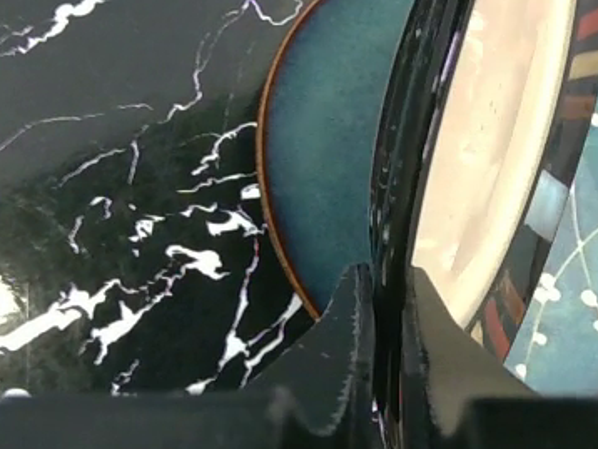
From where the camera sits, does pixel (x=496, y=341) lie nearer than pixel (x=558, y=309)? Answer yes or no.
yes
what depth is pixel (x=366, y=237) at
26.6 cm
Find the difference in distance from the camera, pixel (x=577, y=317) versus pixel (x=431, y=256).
10.1 cm
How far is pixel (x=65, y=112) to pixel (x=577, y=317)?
23.0 cm
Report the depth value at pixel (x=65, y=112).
26.2 cm
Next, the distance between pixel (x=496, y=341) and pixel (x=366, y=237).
6.8 cm
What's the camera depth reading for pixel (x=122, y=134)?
26.6 cm
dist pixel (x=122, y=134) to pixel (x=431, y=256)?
14.2 cm
